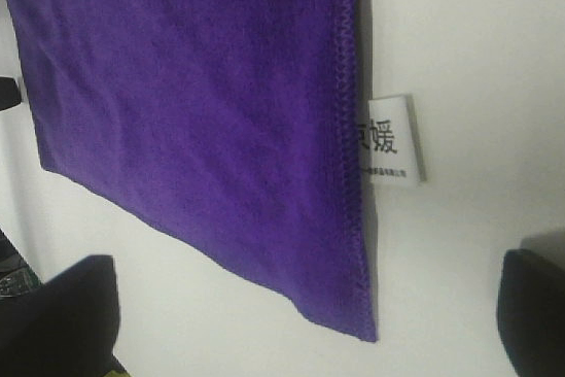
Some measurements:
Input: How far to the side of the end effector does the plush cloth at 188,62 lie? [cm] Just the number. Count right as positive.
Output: -4.5
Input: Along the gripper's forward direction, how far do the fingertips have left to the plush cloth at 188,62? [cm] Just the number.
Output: 10.1
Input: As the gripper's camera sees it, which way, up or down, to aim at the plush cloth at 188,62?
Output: up
